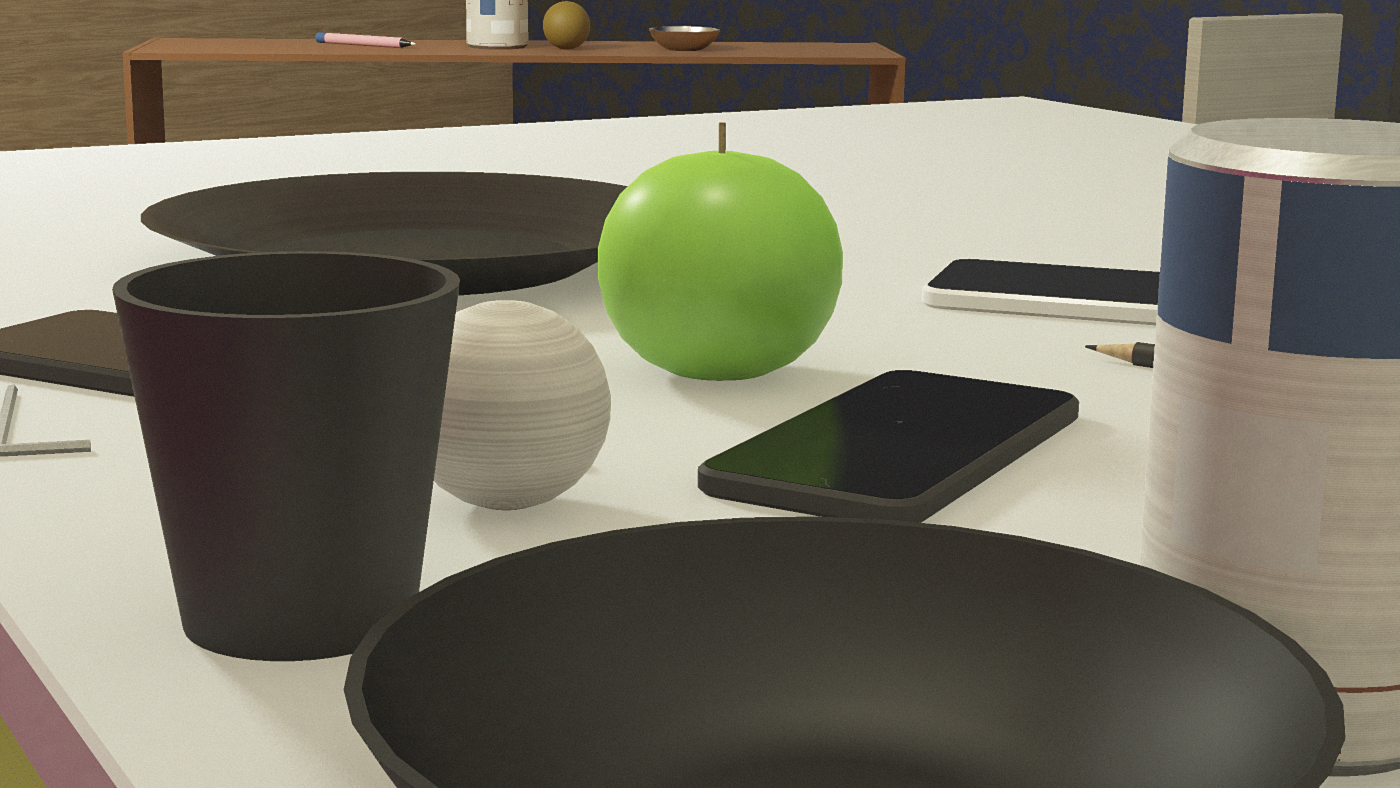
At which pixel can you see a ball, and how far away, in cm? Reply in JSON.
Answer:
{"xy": [519, 406], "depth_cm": 54.0}

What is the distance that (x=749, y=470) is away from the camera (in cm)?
58.2

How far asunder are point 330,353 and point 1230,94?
139.02 inches

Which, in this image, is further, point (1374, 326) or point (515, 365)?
point (515, 365)

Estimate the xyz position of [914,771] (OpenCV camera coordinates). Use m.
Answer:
(0.041, 0.072, 0.401)

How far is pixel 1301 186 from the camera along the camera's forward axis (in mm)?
382

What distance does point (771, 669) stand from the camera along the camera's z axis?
42.7 centimetres

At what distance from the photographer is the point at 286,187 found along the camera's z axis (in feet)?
3.233

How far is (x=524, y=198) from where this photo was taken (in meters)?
0.996

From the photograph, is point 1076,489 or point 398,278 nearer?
point 398,278

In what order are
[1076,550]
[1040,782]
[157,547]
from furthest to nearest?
[157,547] > [1076,550] > [1040,782]

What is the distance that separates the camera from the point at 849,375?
0.727 meters

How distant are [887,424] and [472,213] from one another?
40.6 centimetres

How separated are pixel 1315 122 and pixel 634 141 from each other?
36.07 inches

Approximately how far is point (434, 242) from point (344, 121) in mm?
4062

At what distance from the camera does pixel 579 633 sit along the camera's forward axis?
41.8 centimetres

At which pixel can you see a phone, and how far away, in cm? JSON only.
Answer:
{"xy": [889, 447], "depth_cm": 60.7}

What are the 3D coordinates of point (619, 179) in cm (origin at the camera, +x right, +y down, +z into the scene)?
(-4.5, -11.9, 116.5)

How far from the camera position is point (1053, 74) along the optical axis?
14.062 ft
